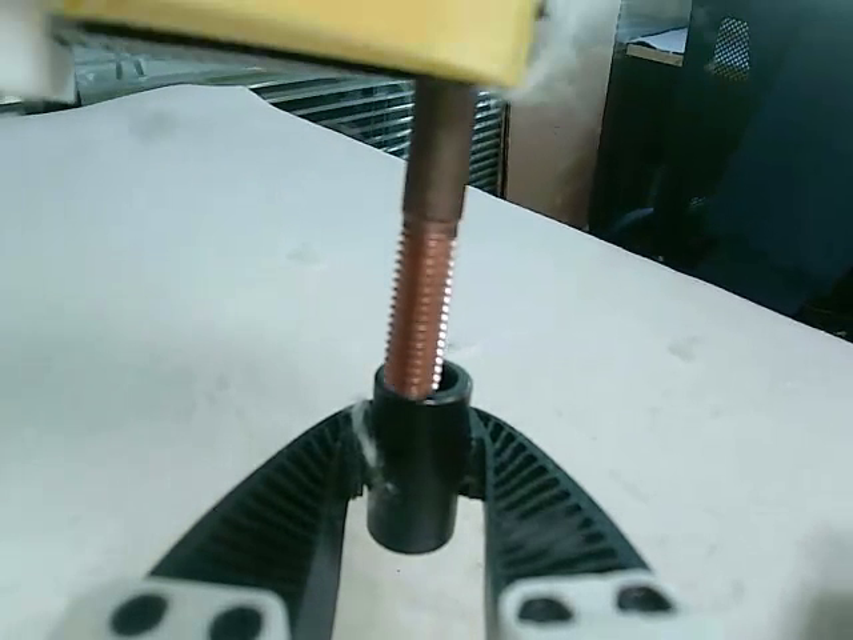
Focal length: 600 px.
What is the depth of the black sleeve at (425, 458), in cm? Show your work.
Physical size ≈ 2.2 cm
Edges: (364, 458), (469, 458)
Size in pixels = 469 - 364 = 105 px
Depth = focal length × physical size / size in pixels = 600 × 2.2 / 105 = 12.6 cm
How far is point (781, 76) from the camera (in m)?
0.446
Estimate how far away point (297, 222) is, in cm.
45.3
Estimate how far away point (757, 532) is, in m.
0.262
